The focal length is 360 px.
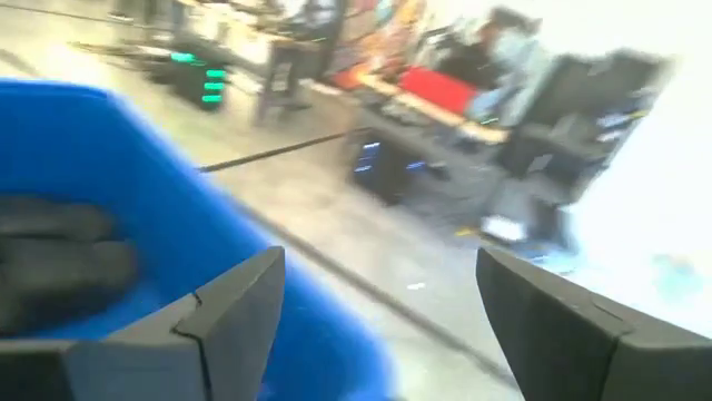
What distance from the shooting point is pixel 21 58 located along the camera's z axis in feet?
9.984

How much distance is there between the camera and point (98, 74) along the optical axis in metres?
3.296

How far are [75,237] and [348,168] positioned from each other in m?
2.937

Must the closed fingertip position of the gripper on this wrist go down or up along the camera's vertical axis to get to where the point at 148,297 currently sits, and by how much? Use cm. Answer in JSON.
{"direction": "down", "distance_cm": 10.9}

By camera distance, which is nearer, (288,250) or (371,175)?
(288,250)

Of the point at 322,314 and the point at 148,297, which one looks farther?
the point at 148,297

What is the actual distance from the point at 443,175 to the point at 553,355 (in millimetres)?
3141

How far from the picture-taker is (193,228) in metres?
0.388

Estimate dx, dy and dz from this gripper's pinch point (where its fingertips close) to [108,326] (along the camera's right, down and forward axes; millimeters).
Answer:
(-297, 131, 307)

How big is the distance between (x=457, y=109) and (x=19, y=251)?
9.544 ft

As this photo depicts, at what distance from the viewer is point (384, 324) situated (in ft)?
6.049

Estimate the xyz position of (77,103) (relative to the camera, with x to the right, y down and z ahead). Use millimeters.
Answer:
(-384, -133, 495)

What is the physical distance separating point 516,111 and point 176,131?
2.813 meters

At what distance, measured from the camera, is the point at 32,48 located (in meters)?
3.290

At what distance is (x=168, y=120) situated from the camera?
9.765 ft

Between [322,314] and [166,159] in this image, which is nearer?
[322,314]

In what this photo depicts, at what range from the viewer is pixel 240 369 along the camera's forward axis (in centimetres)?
7.2

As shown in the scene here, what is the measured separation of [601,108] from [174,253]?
123.33 inches

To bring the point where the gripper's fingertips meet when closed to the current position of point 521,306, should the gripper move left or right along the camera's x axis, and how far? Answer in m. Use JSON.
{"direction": "right", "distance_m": 0.029}

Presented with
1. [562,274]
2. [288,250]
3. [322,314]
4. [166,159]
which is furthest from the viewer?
[562,274]

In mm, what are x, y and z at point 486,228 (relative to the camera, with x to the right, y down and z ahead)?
(1131, 256, 3073)

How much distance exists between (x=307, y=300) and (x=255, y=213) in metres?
2.057

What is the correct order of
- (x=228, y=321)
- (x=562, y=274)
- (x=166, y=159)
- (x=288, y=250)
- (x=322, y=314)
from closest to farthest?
(x=228, y=321), (x=322, y=314), (x=166, y=159), (x=288, y=250), (x=562, y=274)

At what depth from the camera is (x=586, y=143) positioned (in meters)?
2.720

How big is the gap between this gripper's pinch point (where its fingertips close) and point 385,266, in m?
2.207

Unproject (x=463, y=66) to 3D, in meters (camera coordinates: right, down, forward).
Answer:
(0.986, -1.198, 3.248)

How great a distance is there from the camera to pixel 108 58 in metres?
3.687
